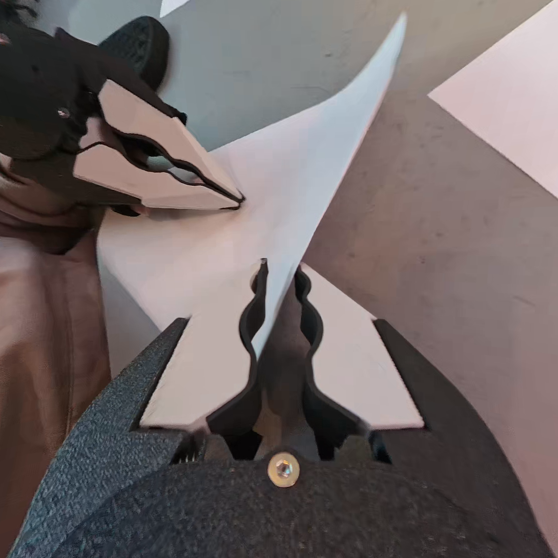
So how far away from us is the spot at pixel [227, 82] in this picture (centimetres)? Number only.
26.0
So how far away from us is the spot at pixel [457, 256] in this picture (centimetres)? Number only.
13.7
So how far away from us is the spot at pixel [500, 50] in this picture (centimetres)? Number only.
16.0
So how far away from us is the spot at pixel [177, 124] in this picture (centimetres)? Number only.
18.8
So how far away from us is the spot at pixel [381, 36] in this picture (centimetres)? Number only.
20.0
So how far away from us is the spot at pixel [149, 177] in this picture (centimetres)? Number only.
18.7
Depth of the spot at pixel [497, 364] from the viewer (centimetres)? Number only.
11.6
